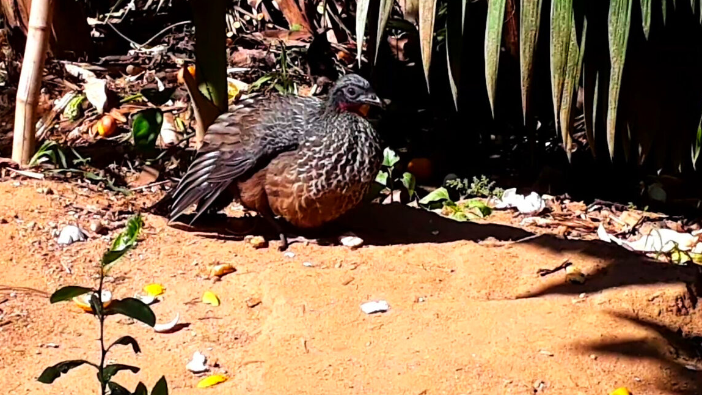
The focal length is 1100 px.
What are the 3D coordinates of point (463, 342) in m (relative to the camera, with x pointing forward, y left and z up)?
(3.18, -0.32, -0.42)

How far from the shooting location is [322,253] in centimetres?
424

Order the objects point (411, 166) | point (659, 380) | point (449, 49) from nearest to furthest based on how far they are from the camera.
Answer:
point (659, 380) < point (449, 49) < point (411, 166)

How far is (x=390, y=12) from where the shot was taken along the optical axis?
458 cm

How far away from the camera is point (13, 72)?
6.05 m

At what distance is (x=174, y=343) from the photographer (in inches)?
129

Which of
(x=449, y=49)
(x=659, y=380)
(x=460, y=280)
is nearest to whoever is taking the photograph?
(x=659, y=380)

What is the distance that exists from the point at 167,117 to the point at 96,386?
9.90 feet

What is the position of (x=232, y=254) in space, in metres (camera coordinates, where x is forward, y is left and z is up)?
(4.17, 0.45, -0.21)

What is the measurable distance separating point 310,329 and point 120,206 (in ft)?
5.08

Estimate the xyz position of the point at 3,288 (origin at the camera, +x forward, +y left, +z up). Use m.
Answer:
(3.68, 1.16, -0.30)

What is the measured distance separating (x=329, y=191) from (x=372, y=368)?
4.60 feet

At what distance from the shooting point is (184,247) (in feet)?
13.8

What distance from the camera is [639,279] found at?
3659mm

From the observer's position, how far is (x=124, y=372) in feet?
9.80

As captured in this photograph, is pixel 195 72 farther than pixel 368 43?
No

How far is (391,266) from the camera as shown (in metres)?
3.94

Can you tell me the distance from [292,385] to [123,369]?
483 millimetres

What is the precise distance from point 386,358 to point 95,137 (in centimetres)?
284

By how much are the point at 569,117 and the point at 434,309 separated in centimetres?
139

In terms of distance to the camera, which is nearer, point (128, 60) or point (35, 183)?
point (35, 183)

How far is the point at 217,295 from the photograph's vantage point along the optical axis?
3678 millimetres
